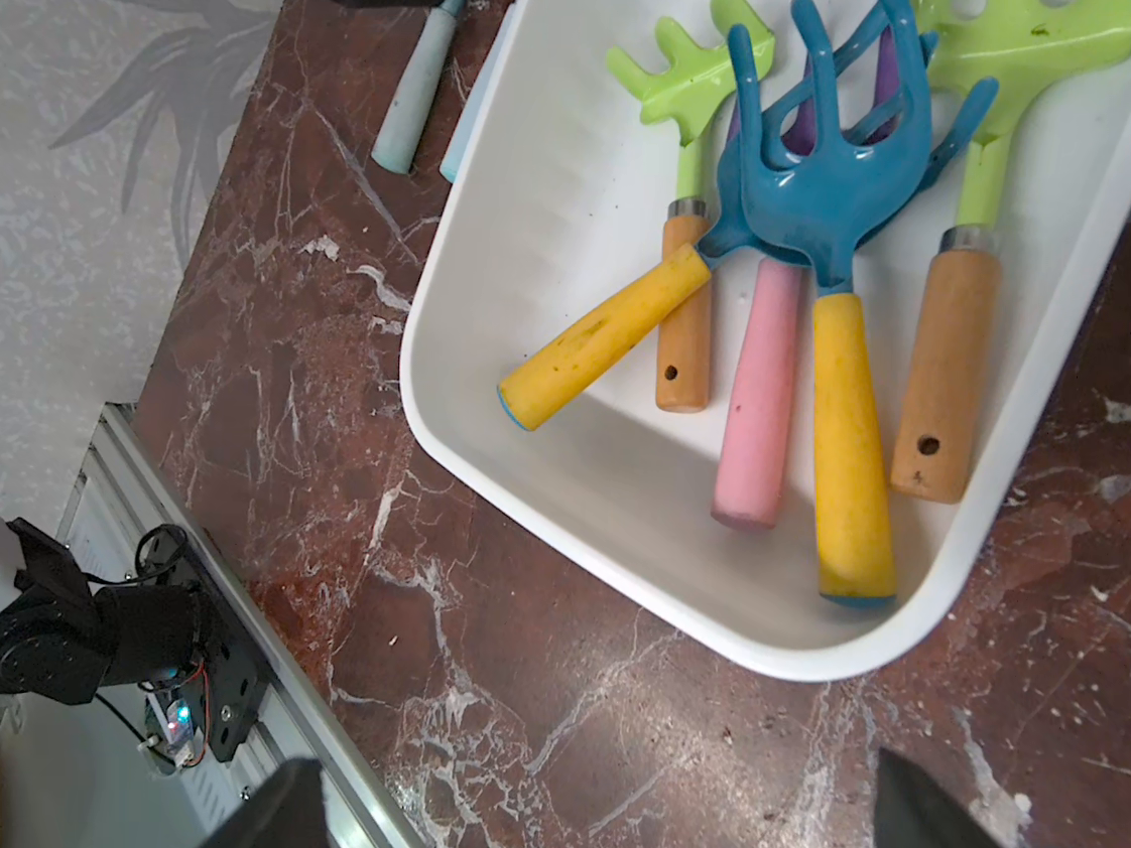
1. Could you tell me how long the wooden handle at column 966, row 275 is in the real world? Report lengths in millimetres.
80mm.
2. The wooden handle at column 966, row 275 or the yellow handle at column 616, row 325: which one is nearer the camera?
The wooden handle.
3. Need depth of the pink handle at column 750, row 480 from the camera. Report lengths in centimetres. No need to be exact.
26cm.
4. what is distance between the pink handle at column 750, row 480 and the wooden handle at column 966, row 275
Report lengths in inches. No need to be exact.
4in.
